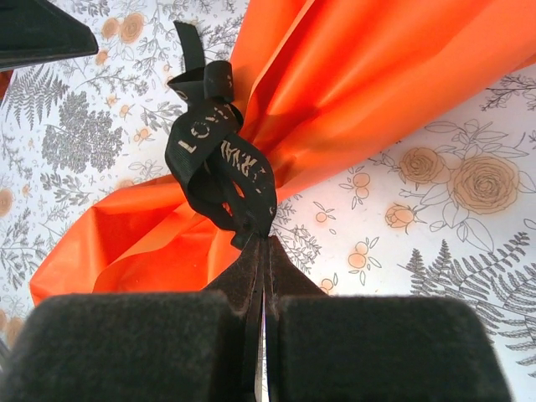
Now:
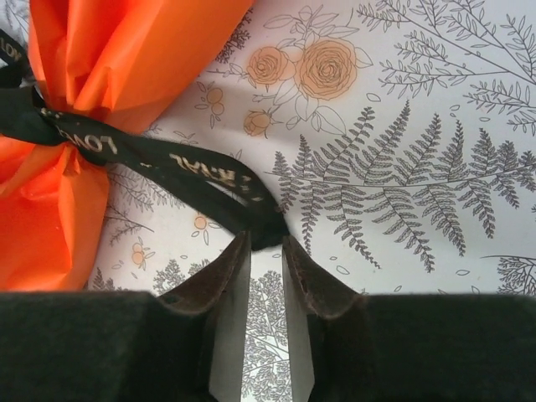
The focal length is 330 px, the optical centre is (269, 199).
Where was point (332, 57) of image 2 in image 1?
[493, 174]
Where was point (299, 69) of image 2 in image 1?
[454, 177]
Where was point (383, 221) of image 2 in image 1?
[518, 350]
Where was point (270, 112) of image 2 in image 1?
[415, 210]
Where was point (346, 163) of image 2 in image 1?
[487, 280]
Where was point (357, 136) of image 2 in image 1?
[505, 258]
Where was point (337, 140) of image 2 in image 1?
[481, 255]
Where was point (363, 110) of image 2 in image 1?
[517, 234]
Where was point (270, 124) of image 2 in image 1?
[412, 221]
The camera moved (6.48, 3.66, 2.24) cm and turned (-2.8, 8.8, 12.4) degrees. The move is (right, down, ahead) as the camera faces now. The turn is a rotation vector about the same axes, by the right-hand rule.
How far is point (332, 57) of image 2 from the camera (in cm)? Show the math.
In image 1: (493, 174)
Lens distortion: small
With the camera's turn undone = (493, 174) rotated by (2.8, -8.8, -12.4) degrees = (416, 122)
Parallax in x = 416 - 332 = 84 px
Pixels from centre = 416 - 269 = 147 px
Depth = (focal length * move right - pixels from centre * move ahead) / parallax = (330 * 6.48 - 147 * 2.24) / 84 = (2138.4 - 329.28) / 84 = 1809.12 / 84 = 21.5 cm
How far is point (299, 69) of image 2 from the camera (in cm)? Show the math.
In image 1: (454, 177)
Lens distortion: small
With the camera's turn undone = (454, 177) rotated by (2.8, -8.8, -12.4) degrees = (384, 131)
Parallax in x = 384 - 299 = 85 px
Pixels from centre = 384 - 269 = 115 px
Depth = (focal length * move right - pixels from centre * move ahead) / parallax = (330 * 6.48 - 115 * 2.24) / 85 = (2138.4 - 257.6) / 85 = 1880.8 / 85 = 22.1 cm
